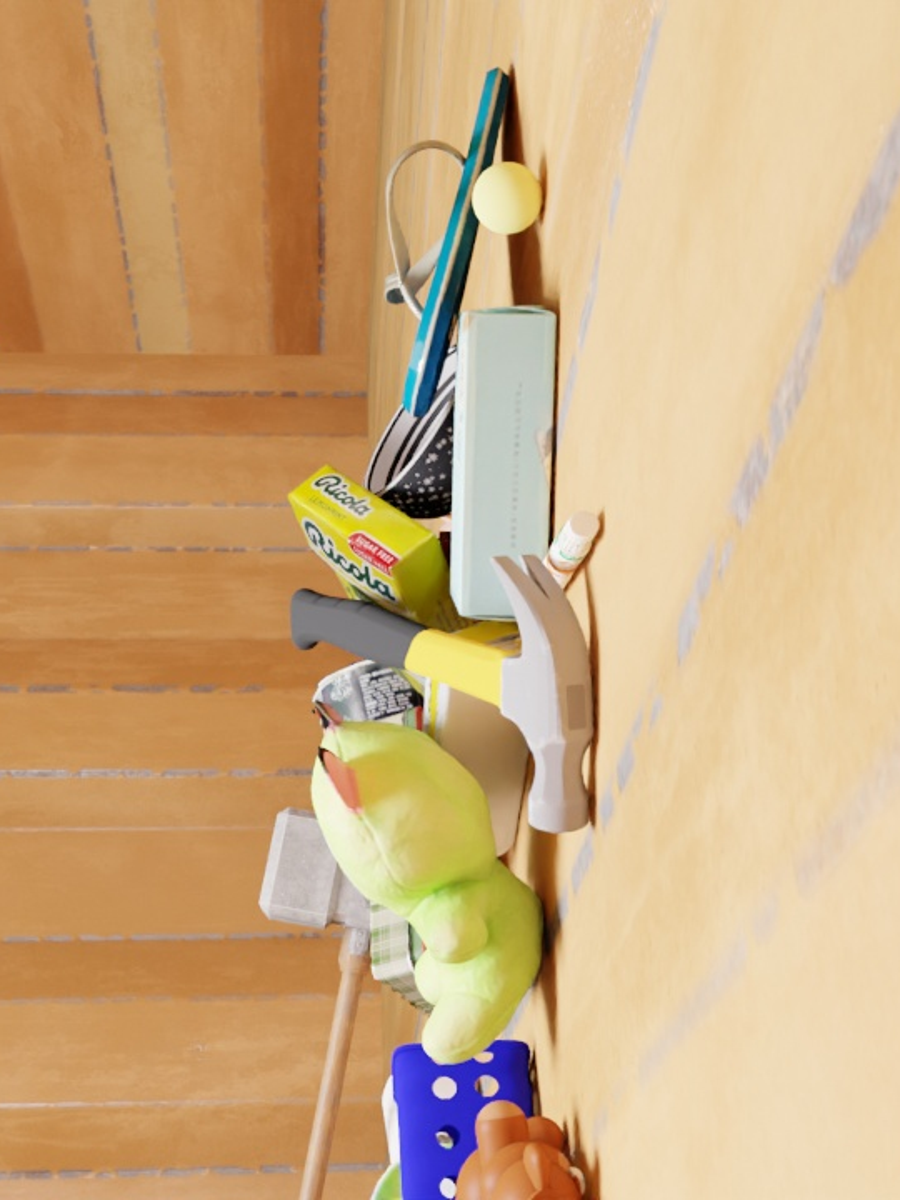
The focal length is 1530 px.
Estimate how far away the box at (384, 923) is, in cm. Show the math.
Edge pixels: (405, 710), (415, 1008)
Actual size across the line of sight ≈ 20.8 cm
Size in pixels = √((415 − 405)² + (1008 − 710)²) = 298 px
Distance = focal length × actual size ÷ size in pixels = 1530 × 20.8 ÷ 298 = 106.8 cm
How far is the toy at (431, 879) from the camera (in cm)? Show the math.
Edge pixels: (330, 716), (486, 1046)
Actual size across the line of sight ≈ 20.9 cm
Size in pixels = √((486 − 330)² + (1046 − 716)²) = 365 px
Distance = focal length × actual size ÷ size in pixels = 1530 × 20.9 ÷ 365 = 87.6 cm
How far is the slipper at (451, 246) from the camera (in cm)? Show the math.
Edge pixels: (502, 68), (412, 414)
Actual size across the line of sight ≈ 22.8 cm
Size in pixels = √((502 − 412)² + (414 − 68)²) = 358 px
Distance = focal length × actual size ÷ size in pixels = 1530 × 22.8 ÷ 358 = 97.4 cm
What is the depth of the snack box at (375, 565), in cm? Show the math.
Edge pixels: (363, 487), (365, 660)
Actual size across the line of sight ≈ 11.3 cm
Size in pixels = √((365 − 363)² + (660 − 487)²) = 173 px
Distance = focal length × actual size ÷ size in pixels = 1530 × 11.3 ÷ 173 = 99.9 cm
